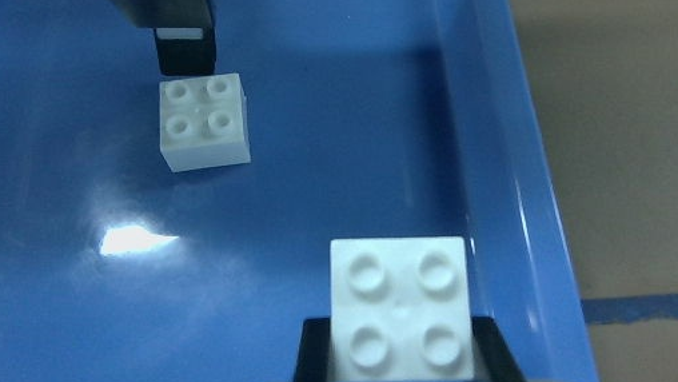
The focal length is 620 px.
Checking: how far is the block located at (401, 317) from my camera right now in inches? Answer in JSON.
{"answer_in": 5.6}
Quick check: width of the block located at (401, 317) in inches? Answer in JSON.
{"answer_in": 1.2}
